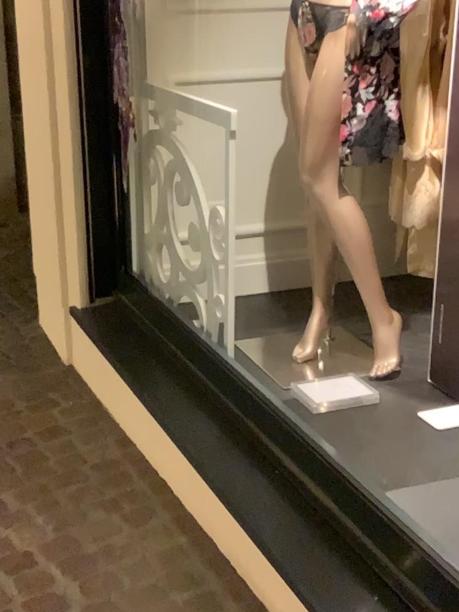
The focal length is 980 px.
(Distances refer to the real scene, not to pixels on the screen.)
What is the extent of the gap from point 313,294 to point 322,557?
144 centimetres

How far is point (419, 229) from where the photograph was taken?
3425mm

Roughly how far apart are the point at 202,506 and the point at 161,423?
1.11ft

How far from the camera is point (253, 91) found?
339 cm

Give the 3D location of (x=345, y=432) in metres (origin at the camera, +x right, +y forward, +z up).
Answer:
(0.35, 3.00, -0.38)

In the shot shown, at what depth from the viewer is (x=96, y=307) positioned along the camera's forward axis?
340cm

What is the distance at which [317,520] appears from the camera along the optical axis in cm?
211

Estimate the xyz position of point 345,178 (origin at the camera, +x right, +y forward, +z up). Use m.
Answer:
(0.41, 3.42, 0.44)

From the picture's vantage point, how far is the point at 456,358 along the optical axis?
2.71 m

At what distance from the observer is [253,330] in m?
3.94

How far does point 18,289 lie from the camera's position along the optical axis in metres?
4.54

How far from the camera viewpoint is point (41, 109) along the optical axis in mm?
3415

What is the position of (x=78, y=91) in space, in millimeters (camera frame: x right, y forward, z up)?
(-515, 3295, 731)

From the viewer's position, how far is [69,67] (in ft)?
10.7
